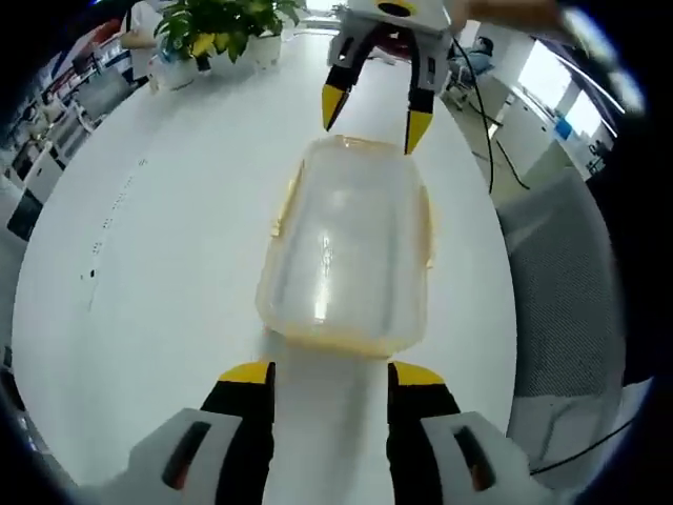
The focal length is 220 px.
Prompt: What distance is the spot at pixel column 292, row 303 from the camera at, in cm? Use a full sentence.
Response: In camera coordinates, the spot at pixel column 292, row 303 has a depth of 19.8 centimetres.

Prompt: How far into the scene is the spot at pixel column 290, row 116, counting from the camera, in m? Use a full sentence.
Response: The spot at pixel column 290, row 116 appears at a camera distance of 0.317 metres.

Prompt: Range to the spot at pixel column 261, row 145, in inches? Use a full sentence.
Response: Along the camera's viewing axis, the spot at pixel column 261, row 145 is 11.0 inches out.

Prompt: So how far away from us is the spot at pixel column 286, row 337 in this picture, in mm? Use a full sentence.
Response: The camera is separated from the spot at pixel column 286, row 337 by 185 millimetres.

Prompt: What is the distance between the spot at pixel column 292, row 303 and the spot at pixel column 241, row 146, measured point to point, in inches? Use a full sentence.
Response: The actual distance between the spot at pixel column 292, row 303 and the spot at pixel column 241, row 146 is close to 9.4 inches.

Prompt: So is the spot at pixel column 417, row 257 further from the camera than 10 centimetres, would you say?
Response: Yes

